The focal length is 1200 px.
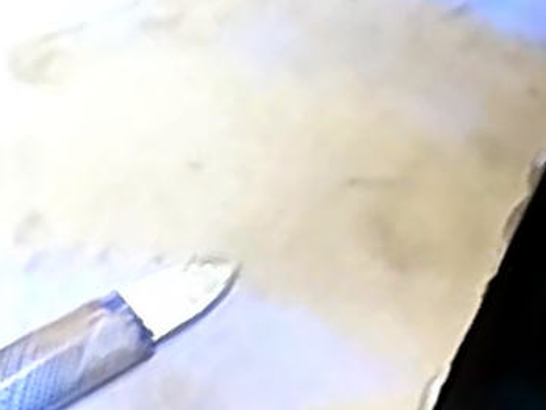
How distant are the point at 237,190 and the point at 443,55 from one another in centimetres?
11.3

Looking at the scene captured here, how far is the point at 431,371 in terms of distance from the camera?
0.435m

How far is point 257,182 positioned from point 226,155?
16mm

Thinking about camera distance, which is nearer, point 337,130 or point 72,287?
point 72,287

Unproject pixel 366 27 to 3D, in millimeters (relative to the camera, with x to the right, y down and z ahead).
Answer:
(38, -73, 515)

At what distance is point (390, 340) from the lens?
43.9cm

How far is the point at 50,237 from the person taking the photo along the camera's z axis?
1.426 feet

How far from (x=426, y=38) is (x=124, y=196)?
15.1 centimetres

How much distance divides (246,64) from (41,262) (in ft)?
0.403

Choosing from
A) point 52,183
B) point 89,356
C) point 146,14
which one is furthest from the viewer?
point 146,14

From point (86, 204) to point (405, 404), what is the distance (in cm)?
13.6

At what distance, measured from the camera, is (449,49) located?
1.693 feet

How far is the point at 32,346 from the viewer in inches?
15.91

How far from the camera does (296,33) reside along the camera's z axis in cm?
50.3

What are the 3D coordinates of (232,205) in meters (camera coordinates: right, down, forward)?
(-0.015, 0.000, 0.455)

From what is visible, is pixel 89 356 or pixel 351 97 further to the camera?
pixel 351 97

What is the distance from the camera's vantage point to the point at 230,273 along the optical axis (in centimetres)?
44.2

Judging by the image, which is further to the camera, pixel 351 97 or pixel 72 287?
pixel 351 97

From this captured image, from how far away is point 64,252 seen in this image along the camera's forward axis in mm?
433

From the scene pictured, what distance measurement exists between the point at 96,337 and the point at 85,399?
0.022 m

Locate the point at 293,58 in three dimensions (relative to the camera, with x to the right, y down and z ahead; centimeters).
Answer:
(0.8, -5.9, 49.7)

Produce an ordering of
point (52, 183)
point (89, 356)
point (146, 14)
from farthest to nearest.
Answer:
point (146, 14) → point (52, 183) → point (89, 356)

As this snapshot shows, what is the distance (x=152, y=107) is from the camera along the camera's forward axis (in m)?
0.471
